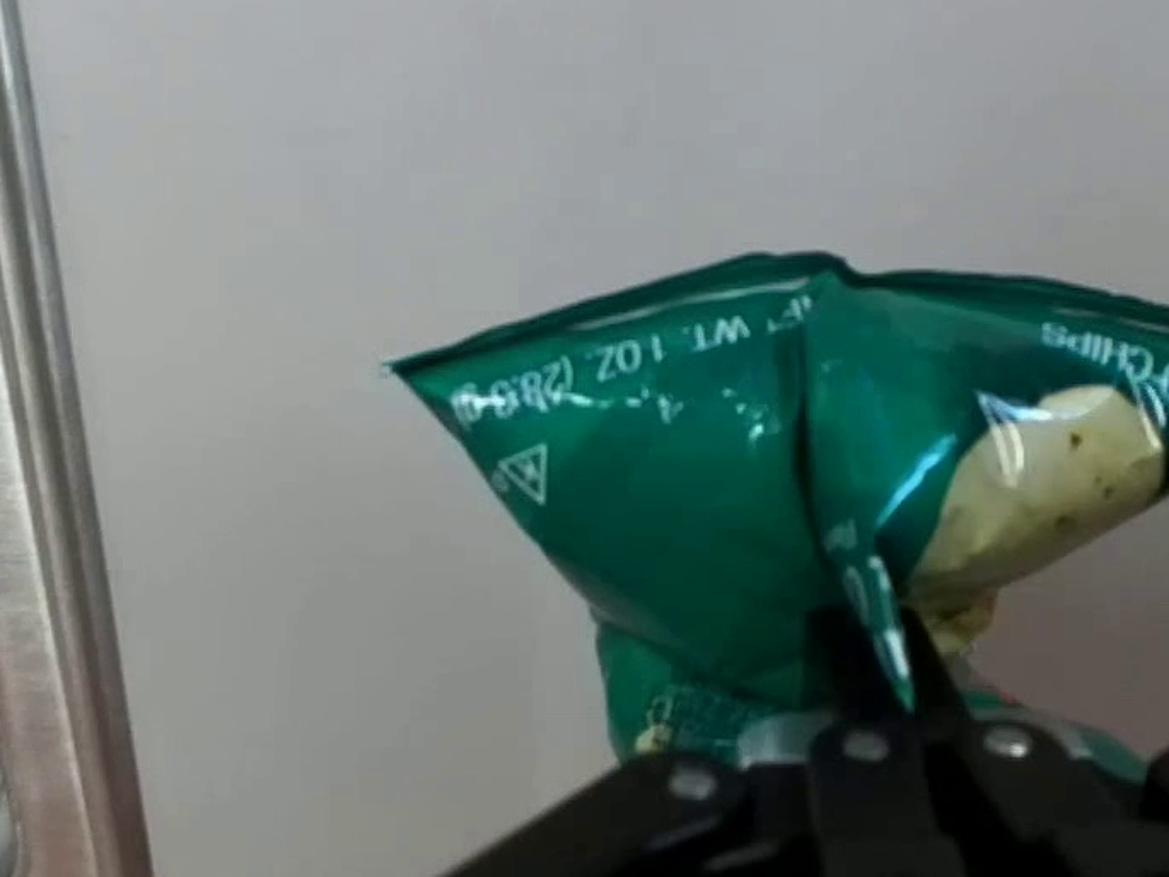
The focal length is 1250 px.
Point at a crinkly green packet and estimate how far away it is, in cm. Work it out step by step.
Position in the image: (784, 435)
Edges: (822, 255), (951, 653)
Size in the image = √((951 − 822)² + (653 − 255)²) = 418 px
True size ≈ 5.3 cm
Depth = focal length × true size / size in the image = 1250 × 5.3 / 418 = 15.8 cm
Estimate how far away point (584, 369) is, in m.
0.150
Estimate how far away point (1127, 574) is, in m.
0.322
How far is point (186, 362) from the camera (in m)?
0.296
